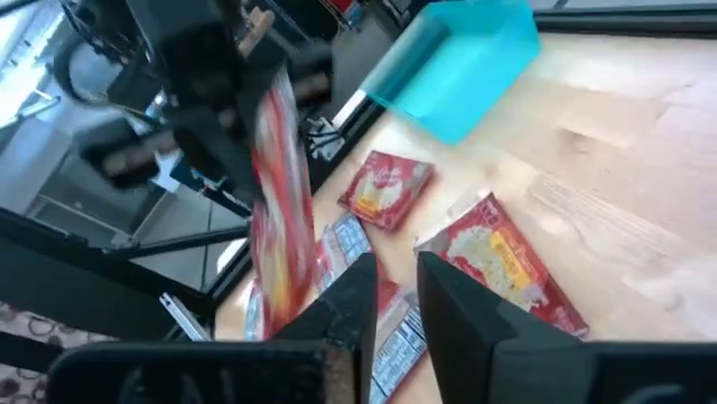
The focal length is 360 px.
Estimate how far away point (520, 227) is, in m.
0.336
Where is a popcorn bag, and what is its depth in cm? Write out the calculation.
Pixel: (392, 177)
Edge pixels: (364, 219), (403, 158)
Span in pixels = sqrt((403 - 364)^2 + (219 - 158)^2) = 72 px
Physical span: about 10.2 cm
Distance from the camera = focal length * physical span / span in pixels = 360 * 10.2 / 72 = 51.0 cm
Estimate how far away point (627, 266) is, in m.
0.257
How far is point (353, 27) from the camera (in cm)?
370.9
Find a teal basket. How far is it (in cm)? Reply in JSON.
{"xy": [466, 46], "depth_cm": 57.5}
